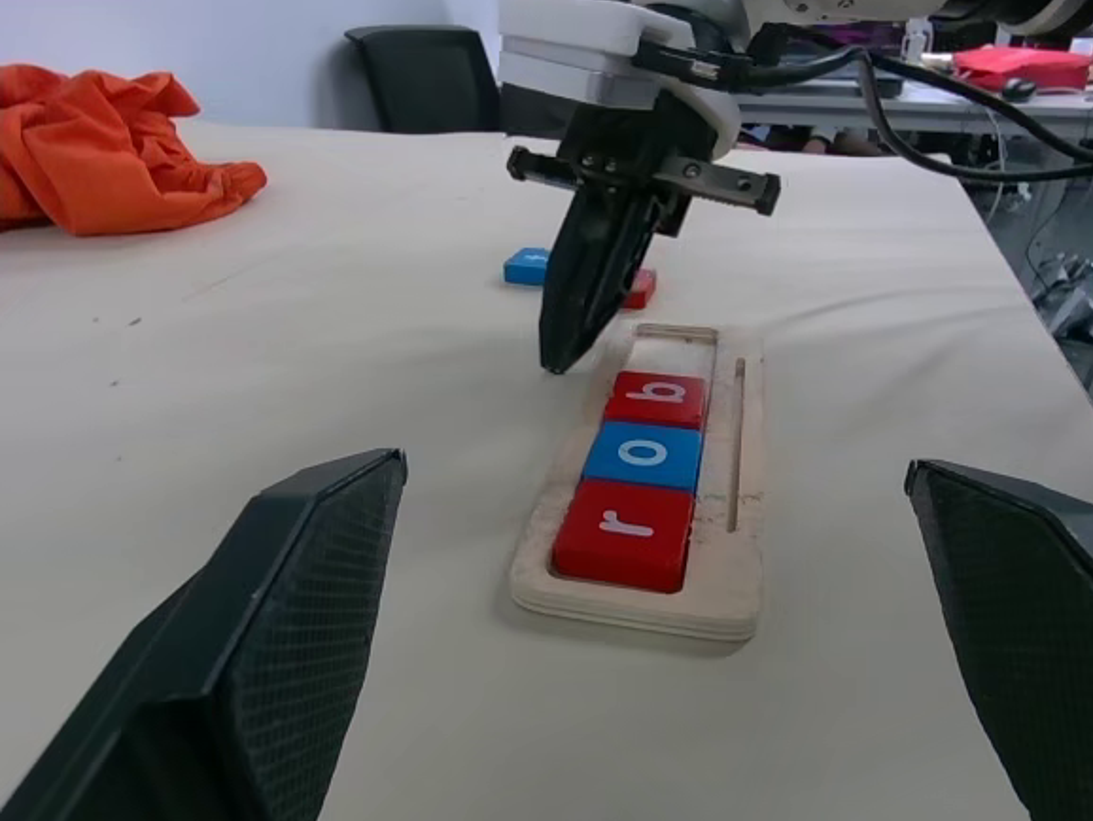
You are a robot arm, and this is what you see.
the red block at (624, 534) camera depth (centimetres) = 18
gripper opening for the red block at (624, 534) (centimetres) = 3
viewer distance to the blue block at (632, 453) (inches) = 8
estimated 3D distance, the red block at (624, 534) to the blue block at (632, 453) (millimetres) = 37
